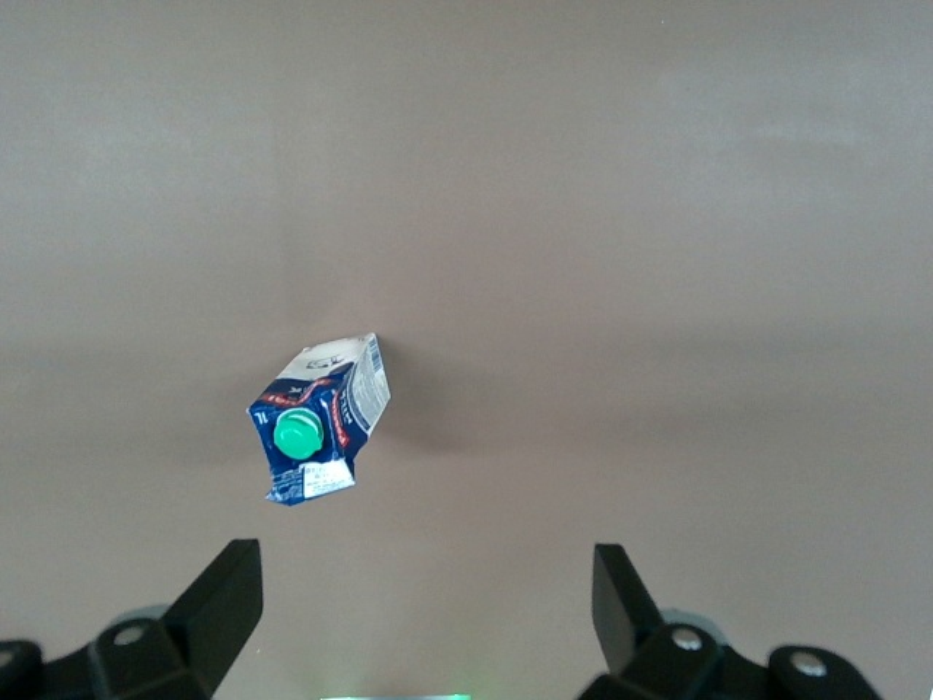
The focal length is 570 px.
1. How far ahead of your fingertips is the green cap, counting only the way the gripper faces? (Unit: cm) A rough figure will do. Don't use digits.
Twenty-two centimetres
